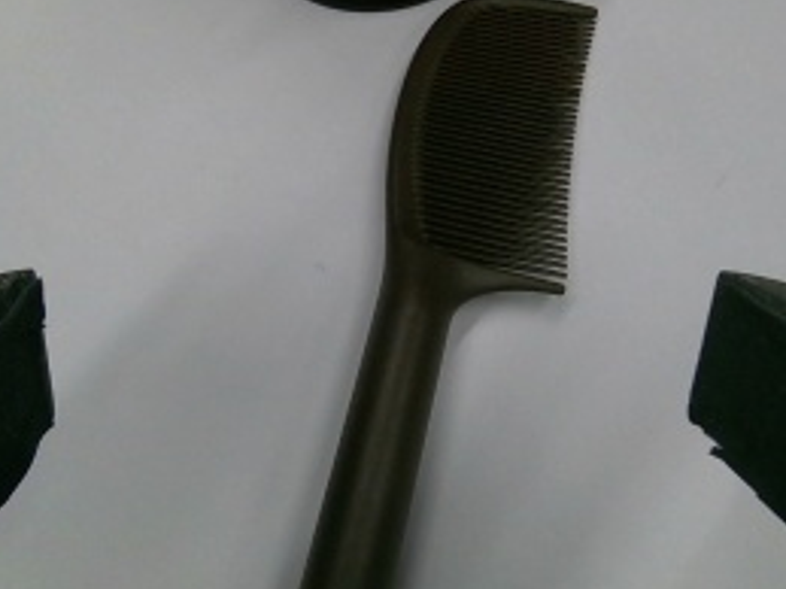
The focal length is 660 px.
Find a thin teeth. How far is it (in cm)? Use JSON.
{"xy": [496, 138], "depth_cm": 18.8}
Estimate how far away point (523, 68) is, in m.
0.200
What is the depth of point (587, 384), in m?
0.161
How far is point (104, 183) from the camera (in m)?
0.203
